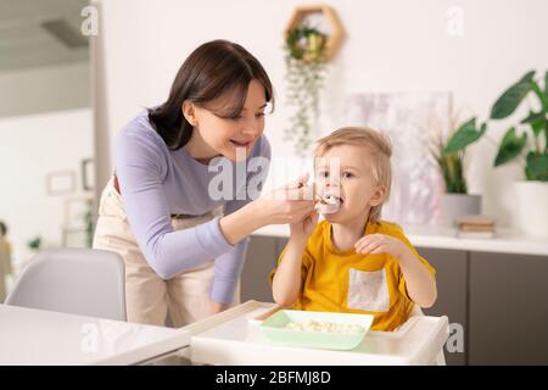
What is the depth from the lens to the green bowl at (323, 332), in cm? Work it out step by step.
Edges: (259, 325), (368, 331)
Real size across the line of sight ≈ 20.9 cm
Size in the image = √((368 - 259)² + (331 - 325)²) = 109 px
Focal length ≈ 690 px
Depth = focal length · real size / size in the image = 690 · 20.9 / 109 = 132.3 cm
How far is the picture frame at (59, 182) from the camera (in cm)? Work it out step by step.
Edges: (45, 182), (75, 182)
Real size across the line of sight ≈ 21.3 cm
Size in the image = 75 - 45 = 30 px
Depth = focal length · real size / size in the image = 690 · 21.3 / 30 = 489.9 cm
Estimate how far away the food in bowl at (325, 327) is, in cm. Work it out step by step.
Edges: (287, 324), (364, 329)
Real size across the line of sight ≈ 15.8 cm
Size in the image = √((364 - 287)² + (329 - 324)²) = 77 px
Depth = focal length · real size / size in the image = 690 · 15.8 / 77 = 141.6 cm
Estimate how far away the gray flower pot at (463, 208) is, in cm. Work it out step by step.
Edges: (441, 210), (481, 210)
Real size across the line of sight ≈ 19.3 cm
Size in the image = 481 - 441 = 40 px
Depth = focal length · real size / size in the image = 690 · 19.3 / 40 = 332.9 cm
